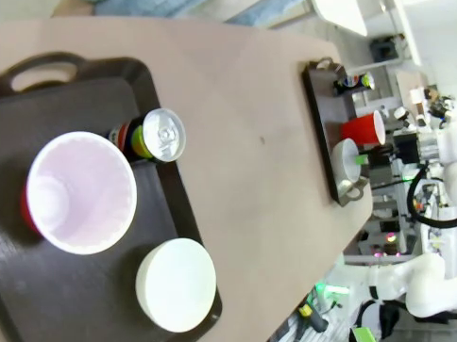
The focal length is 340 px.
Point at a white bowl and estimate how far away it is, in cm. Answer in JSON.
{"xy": [177, 274], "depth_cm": 39.4}
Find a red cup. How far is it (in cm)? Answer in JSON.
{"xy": [365, 130], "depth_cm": 88.5}
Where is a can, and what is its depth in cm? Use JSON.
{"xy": [153, 137], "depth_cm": 32.0}
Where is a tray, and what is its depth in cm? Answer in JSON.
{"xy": [76, 323], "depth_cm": 33.7}
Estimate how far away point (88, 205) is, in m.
0.316
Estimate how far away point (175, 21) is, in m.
0.479
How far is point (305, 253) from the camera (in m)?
0.746
